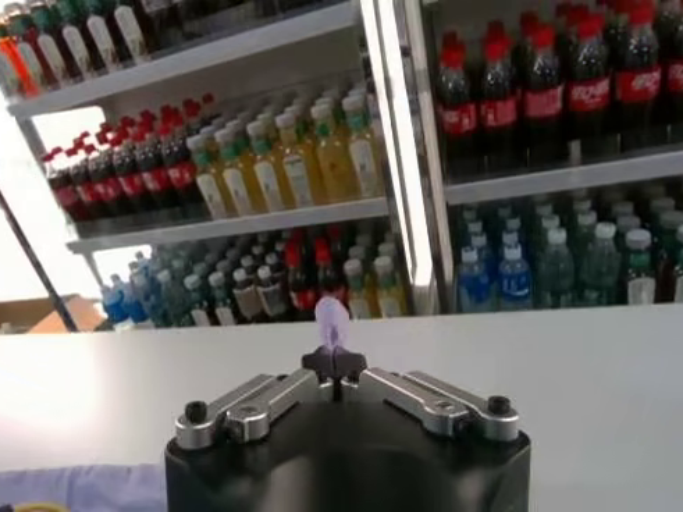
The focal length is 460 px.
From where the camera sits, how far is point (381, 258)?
3.385 feet

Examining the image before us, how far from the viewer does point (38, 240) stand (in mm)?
2146

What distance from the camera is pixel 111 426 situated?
0.391 m

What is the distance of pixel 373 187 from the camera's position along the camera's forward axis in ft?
3.083

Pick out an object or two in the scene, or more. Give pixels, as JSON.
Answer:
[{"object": "small purple tuft", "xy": [331, 320]}]

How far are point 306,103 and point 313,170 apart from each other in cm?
16.0

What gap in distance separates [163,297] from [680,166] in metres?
1.145

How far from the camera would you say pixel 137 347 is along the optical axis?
0.498 m

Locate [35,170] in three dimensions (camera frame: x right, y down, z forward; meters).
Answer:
(-1.351, -0.378, 1.966)

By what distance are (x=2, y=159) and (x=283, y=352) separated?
7.153 feet

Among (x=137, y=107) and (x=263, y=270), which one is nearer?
(x=263, y=270)

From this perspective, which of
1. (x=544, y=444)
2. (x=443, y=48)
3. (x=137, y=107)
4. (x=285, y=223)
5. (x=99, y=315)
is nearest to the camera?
(x=544, y=444)

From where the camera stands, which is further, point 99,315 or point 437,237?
point 99,315

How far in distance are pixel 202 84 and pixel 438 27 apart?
638 millimetres

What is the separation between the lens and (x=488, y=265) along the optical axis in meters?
0.983

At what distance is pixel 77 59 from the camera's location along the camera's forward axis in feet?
3.299

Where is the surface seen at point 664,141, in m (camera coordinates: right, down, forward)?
(0.548, -0.195, 0.807)

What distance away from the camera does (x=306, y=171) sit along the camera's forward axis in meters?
0.966
